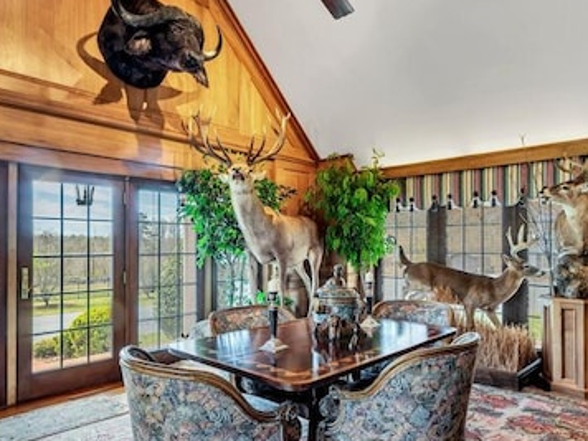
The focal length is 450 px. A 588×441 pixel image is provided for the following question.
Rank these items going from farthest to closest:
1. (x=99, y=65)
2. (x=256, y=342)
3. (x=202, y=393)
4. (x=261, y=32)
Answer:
(x=261, y=32) > (x=99, y=65) > (x=256, y=342) > (x=202, y=393)

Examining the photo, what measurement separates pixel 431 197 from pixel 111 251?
3718 mm

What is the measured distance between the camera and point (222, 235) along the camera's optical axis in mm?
4806

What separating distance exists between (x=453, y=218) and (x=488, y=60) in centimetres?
201

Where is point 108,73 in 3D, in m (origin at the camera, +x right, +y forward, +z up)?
(-1.71, 4.51, 1.36)

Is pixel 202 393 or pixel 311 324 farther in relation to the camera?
pixel 311 324

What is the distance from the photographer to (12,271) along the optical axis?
4.00 meters

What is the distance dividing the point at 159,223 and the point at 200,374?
11.3ft

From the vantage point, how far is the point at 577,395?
3.83 m

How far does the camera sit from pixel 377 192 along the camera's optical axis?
5.57m

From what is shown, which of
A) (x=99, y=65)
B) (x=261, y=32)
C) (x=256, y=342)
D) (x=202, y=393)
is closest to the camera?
(x=202, y=393)

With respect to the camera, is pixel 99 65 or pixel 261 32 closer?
pixel 99 65

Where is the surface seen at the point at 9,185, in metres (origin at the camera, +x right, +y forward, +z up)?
(-2.33, 3.99, 0.27)

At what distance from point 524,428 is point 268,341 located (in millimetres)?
2054

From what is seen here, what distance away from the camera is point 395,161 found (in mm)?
5938

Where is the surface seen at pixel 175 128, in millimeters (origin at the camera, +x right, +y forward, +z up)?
(-1214, 4956, 953)

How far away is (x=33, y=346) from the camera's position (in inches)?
162

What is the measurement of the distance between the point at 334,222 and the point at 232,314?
2.60m

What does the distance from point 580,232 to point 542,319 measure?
0.94 metres

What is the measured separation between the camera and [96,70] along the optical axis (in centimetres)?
445

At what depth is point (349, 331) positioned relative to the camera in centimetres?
259

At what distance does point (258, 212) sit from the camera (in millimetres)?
4502

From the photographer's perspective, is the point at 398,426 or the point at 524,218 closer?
the point at 398,426
